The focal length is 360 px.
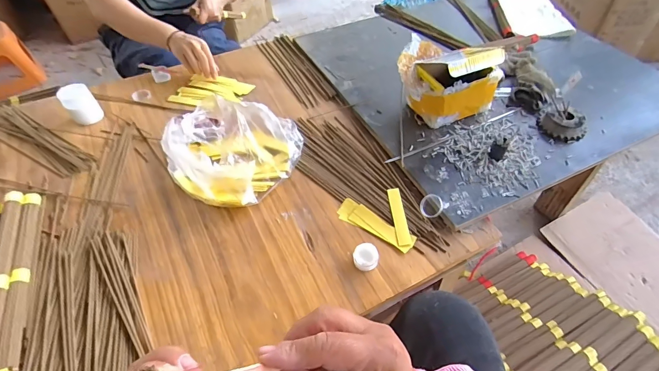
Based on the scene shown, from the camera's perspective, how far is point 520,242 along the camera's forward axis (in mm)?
1009

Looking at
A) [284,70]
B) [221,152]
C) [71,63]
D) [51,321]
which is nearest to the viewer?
[51,321]

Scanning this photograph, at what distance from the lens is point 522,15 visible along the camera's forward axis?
1.079m

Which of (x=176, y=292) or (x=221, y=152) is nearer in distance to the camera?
(x=176, y=292)

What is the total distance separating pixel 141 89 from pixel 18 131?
0.242 m

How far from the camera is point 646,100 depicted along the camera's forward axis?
75.7 cm

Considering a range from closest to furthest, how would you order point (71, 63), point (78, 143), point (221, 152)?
1. point (221, 152)
2. point (78, 143)
3. point (71, 63)

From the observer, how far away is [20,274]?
52.9 centimetres

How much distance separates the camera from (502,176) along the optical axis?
1.982 ft

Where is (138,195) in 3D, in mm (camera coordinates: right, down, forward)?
(-329, 19, 644)

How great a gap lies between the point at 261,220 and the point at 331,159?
179 millimetres

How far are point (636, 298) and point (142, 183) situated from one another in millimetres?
1187

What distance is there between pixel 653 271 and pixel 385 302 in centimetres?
89.2

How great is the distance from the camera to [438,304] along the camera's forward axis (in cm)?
47.0

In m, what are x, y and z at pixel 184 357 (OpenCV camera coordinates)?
(-0.081, 0.096, 0.203)

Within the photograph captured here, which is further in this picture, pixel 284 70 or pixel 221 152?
pixel 284 70

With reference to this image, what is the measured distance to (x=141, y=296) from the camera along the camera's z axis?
517 mm

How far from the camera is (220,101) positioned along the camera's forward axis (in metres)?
0.688

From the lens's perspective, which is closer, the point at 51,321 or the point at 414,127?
the point at 51,321

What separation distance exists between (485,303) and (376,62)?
0.647 m

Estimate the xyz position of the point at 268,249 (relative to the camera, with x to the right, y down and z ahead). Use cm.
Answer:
(-9.3, 10.0, 55.9)

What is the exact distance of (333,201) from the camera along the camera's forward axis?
0.616 m

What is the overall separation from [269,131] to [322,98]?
17.8 cm
